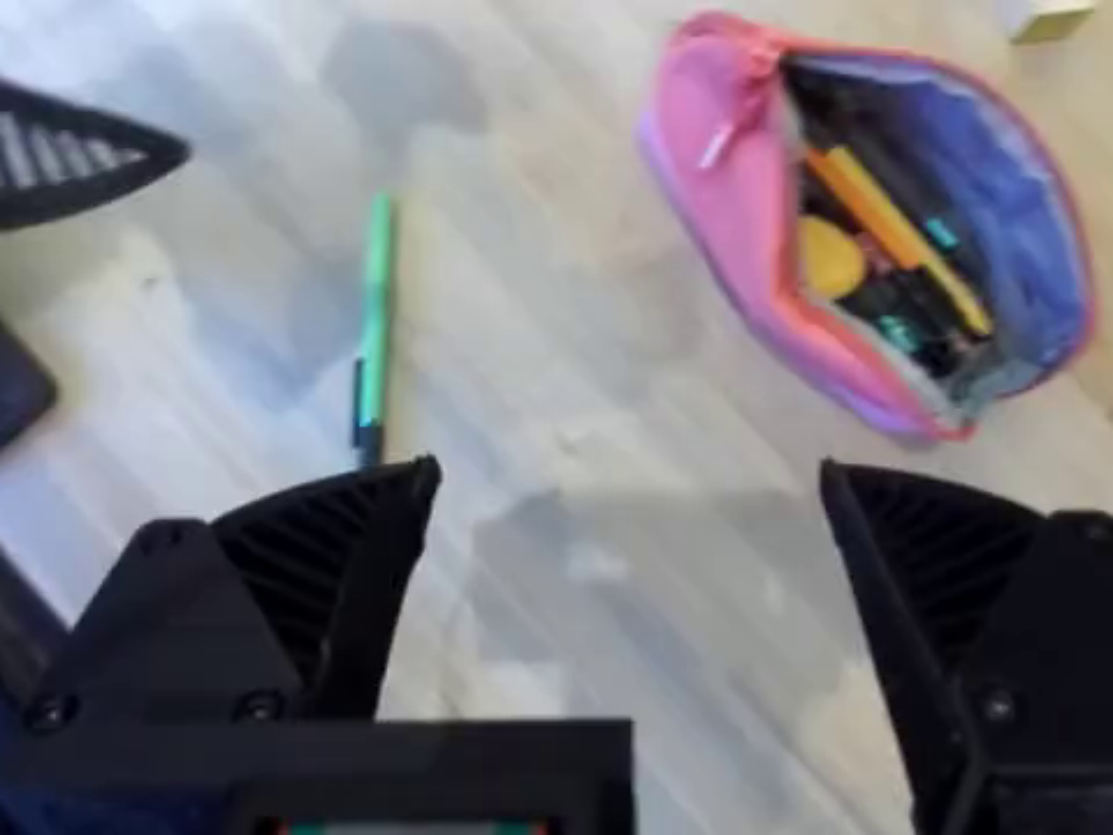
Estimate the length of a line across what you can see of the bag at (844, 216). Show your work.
Real size ≈ 13.2 cm
Edge pixels: (732, 299), (1003, 100)
Size in pixels = √((1003 − 732)² + (299 − 100)²) = 336 px
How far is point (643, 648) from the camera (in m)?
0.411
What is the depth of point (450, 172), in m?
0.423
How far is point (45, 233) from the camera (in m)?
0.416
